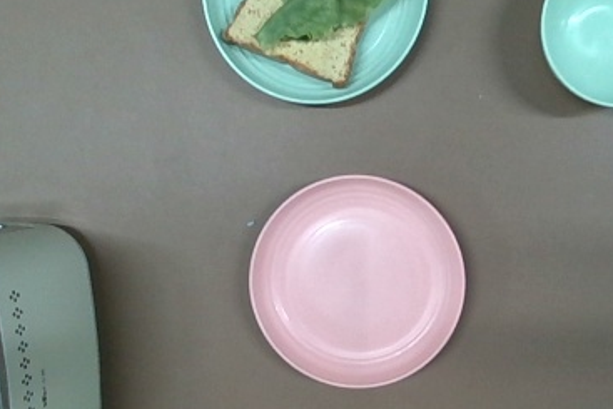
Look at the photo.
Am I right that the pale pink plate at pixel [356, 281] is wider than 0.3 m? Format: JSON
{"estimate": false}

